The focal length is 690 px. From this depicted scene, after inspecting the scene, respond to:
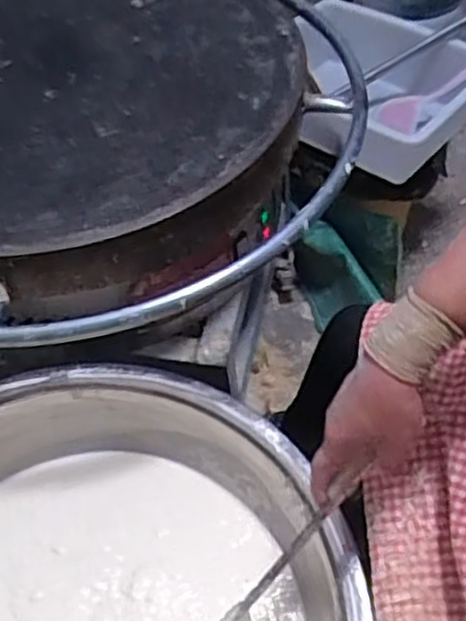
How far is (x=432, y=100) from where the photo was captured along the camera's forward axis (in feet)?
3.714

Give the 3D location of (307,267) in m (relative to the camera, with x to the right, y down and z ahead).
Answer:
(0.130, -0.074, 1.205)

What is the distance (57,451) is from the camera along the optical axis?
827 mm

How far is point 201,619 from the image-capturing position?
0.697 m

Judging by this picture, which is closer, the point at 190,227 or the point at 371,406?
the point at 371,406

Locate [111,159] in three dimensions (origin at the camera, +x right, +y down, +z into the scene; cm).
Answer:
(-12.5, -15.5, 72.1)

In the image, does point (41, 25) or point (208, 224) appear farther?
point (41, 25)

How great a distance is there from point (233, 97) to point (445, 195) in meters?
0.827

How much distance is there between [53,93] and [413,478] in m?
0.582

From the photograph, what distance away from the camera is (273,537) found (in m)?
0.744

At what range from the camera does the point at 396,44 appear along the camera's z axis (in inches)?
45.84

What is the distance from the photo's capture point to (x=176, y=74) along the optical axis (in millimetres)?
816

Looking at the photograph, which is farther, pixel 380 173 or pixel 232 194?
pixel 380 173

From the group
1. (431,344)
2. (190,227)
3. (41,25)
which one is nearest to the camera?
(431,344)

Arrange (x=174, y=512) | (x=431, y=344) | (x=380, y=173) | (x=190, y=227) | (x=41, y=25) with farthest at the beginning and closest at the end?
(x=380, y=173) → (x=41, y=25) → (x=174, y=512) → (x=190, y=227) → (x=431, y=344)

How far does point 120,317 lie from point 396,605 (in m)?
0.350

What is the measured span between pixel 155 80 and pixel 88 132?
0.116 metres

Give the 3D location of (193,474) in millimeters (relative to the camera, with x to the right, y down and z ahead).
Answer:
(-46, 191, 795)

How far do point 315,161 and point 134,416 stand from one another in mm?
588

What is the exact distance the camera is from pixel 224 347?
33.15 inches

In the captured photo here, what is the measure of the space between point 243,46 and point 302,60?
7.9cm

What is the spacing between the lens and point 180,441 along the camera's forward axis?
0.784 meters

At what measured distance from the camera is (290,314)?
128.9 centimetres
